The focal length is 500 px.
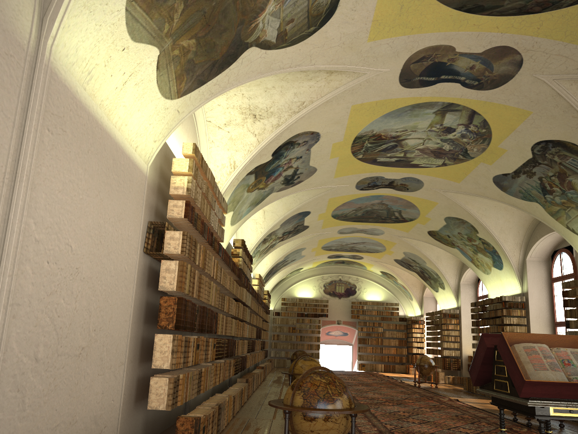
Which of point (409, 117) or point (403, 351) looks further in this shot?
point (403, 351)

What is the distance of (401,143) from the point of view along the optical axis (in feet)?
47.6

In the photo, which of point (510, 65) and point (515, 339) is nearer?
point (515, 339)

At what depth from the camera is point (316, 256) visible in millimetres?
32642

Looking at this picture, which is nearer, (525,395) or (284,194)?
(525,395)

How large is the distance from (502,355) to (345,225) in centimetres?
1832

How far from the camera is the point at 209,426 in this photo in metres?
8.04

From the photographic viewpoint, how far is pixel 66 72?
4781 mm

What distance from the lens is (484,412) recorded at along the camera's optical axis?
1424 centimetres

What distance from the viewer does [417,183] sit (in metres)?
17.9

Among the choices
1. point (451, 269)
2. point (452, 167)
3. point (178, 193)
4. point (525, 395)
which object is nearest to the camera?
point (525, 395)

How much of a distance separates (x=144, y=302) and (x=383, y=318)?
29687 mm

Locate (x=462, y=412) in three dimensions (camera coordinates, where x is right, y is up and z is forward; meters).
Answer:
(4.87, -5.21, 14.10)

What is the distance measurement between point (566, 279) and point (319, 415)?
15438 millimetres

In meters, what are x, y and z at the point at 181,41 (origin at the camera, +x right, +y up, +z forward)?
(-1.39, 2.40, 6.48)

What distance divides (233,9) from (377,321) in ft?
105

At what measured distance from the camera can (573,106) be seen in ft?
35.8

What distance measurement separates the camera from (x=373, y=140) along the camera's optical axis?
14.2 meters

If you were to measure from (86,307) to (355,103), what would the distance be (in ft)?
26.7

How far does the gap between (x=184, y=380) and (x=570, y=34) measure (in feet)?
29.5

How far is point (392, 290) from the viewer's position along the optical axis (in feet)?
121

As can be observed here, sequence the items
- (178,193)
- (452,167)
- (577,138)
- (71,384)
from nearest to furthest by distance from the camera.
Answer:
(71,384), (178,193), (577,138), (452,167)

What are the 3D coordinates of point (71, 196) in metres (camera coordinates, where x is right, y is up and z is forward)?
(-2.17, 0.30, 5.00)
